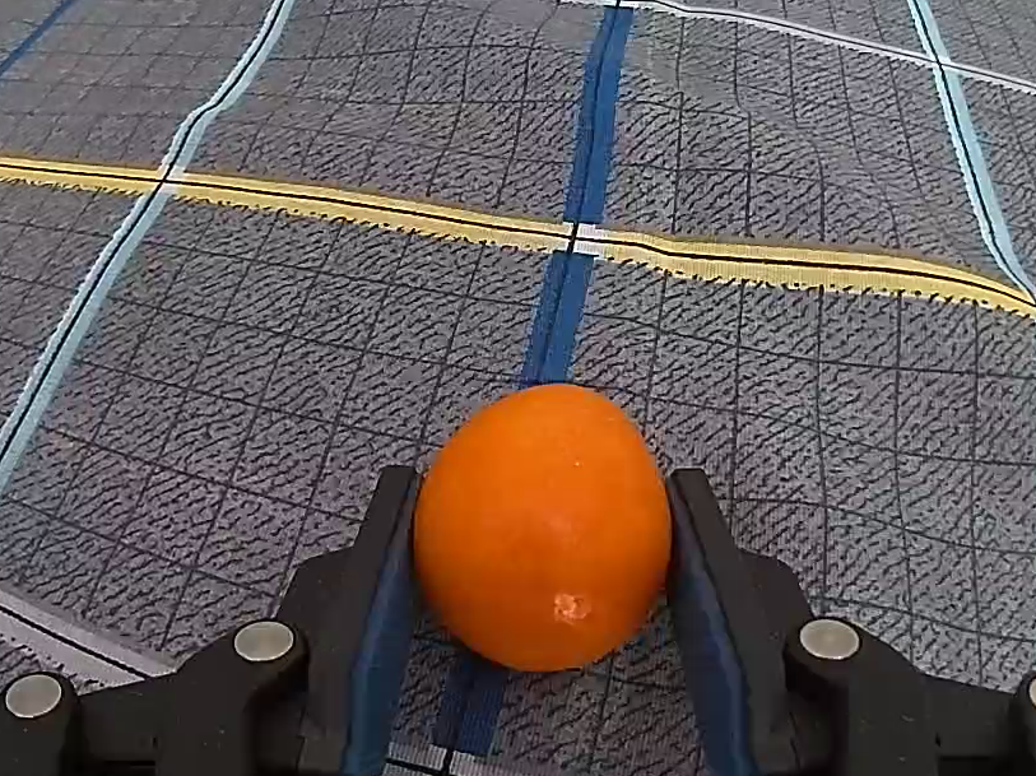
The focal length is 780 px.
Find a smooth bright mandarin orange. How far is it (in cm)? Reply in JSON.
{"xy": [539, 506], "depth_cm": 9.5}
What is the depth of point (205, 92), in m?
0.20
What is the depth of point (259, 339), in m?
0.15
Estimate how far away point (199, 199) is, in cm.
17.6
